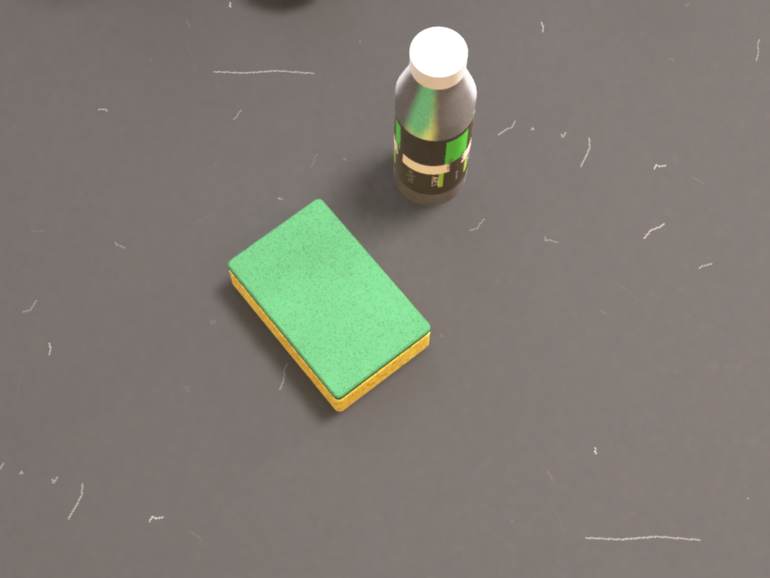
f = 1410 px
real distance the sponge at (x=329, y=304) to the point at (x=434, y=89) (cm) ... 14.0
the bottle at (x=434, y=118) depth value (cm) ... 75.8
direct distance the point at (x=458, y=137)–the bottle at (x=434, y=118) (cm) ... 2.8
the point at (x=442, y=465) to the point at (x=271, y=61) straight line (cm) ... 28.2
the point at (x=37, y=203)–the point at (x=413, y=171) distance (cm) ... 23.0
estimated depth of the sponge at (x=329, y=304) (cm) ... 79.8
